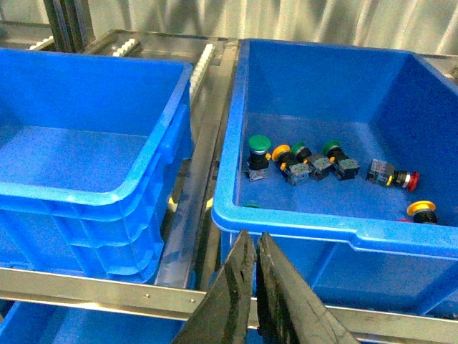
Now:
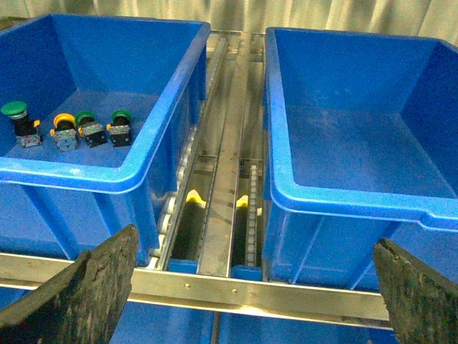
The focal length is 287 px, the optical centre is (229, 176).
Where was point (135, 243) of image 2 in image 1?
on the gripper
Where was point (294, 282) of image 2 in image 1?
hidden
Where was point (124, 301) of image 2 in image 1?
on the gripper
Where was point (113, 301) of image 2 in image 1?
on the gripper
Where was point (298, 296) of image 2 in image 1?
hidden
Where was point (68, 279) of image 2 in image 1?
on the gripper
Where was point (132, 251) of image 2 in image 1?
on the gripper
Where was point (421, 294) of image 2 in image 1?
on the gripper
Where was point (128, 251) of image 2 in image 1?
on the gripper
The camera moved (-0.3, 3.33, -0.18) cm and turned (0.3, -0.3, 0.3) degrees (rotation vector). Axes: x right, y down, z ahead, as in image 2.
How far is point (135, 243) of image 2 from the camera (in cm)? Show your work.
In image 1: it moves with the camera, so can't triangulate
Depth ≈ 9.6 cm
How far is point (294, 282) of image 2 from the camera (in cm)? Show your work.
In image 1: hidden, so can't triangulate
Depth ≈ 33.0 cm
